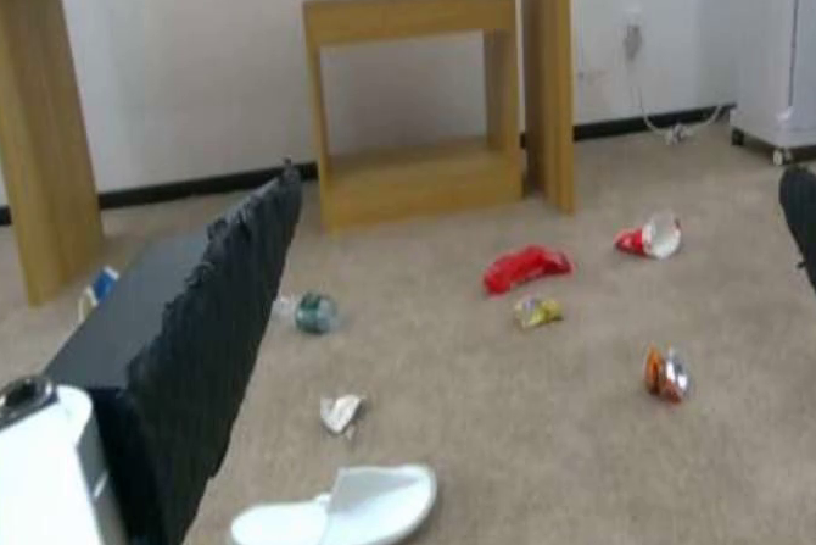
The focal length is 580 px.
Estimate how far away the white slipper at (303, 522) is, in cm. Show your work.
Actual size: about 26.4 cm
Edge pixels: (228, 540), (436, 493)
Size in the image = sqrt((436 - 228)^2 + (540 - 493)^2) = 213 px
Distance = focal length * actual size / size in the image = 580 * 26.4 / 213 = 71.9 cm
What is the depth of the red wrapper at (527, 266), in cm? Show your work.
Actual size: about 19.9 cm
Edge pixels: (484, 280), (564, 255)
Size in the image = sqrt((564 - 484)^2 + (280 - 255)^2) = 84 px
Distance = focal length * actual size / size in the image = 580 * 19.9 / 84 = 137.4 cm
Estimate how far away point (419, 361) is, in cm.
108.0
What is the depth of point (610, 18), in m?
2.258
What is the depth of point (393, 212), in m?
1.690
